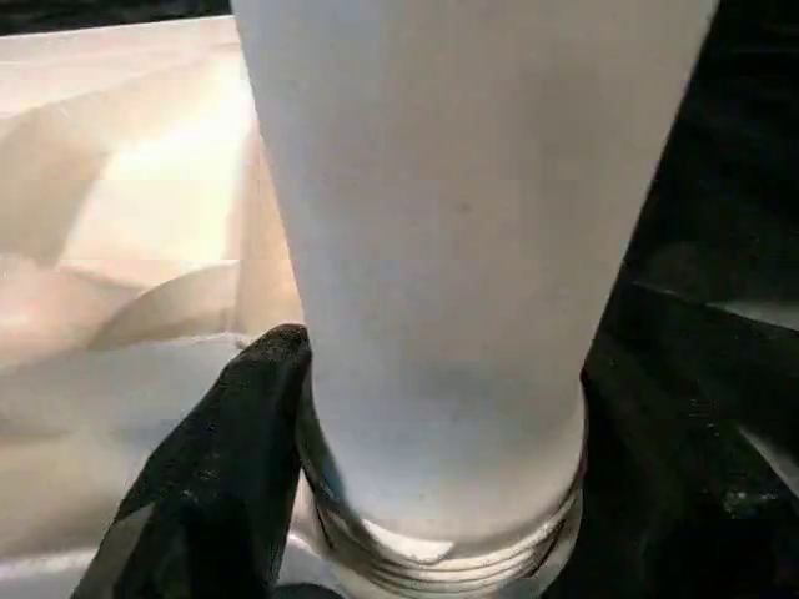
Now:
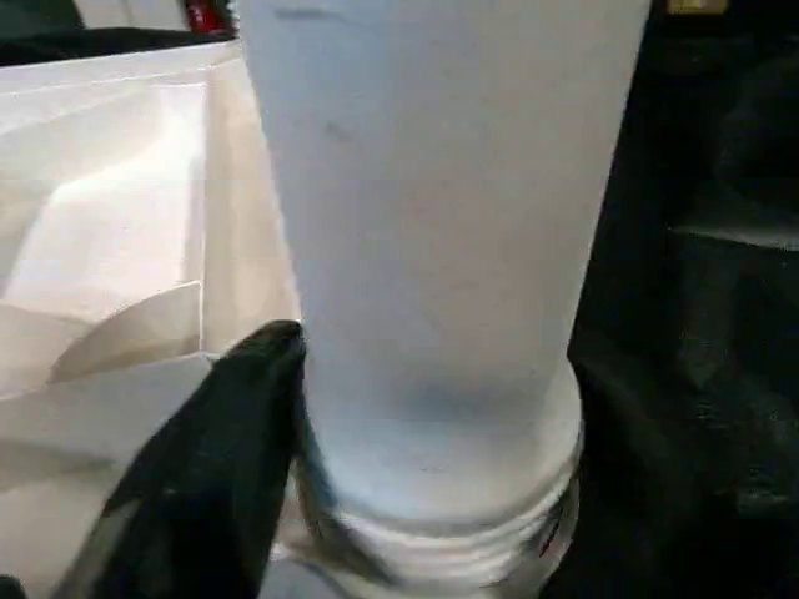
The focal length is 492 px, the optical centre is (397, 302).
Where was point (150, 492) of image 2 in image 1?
on the gripper
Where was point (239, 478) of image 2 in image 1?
on the gripper
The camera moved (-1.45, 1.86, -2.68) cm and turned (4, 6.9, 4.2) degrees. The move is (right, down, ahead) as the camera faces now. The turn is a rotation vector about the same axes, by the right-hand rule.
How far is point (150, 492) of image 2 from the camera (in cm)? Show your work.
In image 1: it moves with the camera, so can't triangulate
Depth by eye ≈ 5.8 cm
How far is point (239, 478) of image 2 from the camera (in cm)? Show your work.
In image 1: it moves with the camera, so can't triangulate
Depth by eye ≈ 6.6 cm
